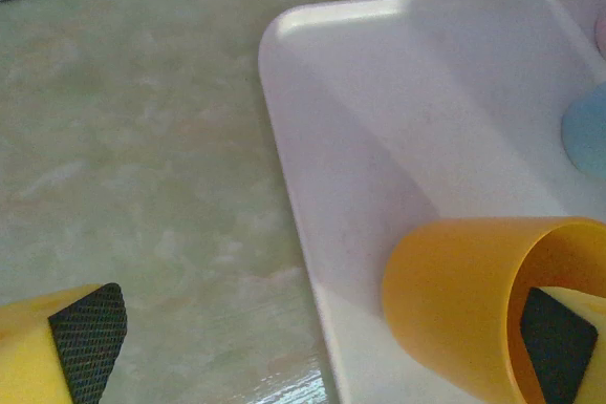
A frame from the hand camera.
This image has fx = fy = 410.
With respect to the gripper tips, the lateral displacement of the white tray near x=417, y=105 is 58 mm to the right.
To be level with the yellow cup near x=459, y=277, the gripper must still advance 53 mm.
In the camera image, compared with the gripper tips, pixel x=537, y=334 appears lower.
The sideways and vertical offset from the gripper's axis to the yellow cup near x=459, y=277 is 56 mm to the right and 53 mm down.
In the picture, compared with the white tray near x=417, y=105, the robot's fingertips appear lower.
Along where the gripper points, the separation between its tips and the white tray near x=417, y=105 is 169 mm.
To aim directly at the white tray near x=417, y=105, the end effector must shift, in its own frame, down.
